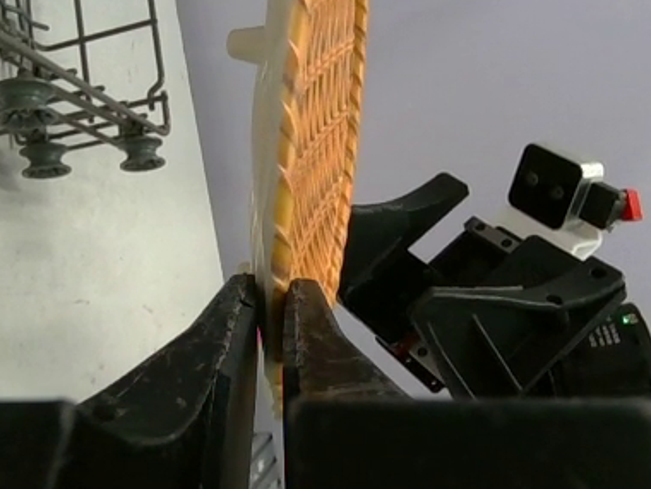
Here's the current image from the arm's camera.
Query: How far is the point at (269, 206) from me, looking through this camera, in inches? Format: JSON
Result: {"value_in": 5.2}
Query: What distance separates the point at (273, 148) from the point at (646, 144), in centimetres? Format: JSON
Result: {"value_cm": 77.6}
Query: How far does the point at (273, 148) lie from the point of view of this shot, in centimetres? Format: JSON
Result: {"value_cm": 13.0}
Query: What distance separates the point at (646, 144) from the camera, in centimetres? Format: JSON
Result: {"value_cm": 79.6}
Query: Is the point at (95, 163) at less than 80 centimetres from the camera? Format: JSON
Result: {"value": true}
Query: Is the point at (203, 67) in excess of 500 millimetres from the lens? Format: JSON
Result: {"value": true}
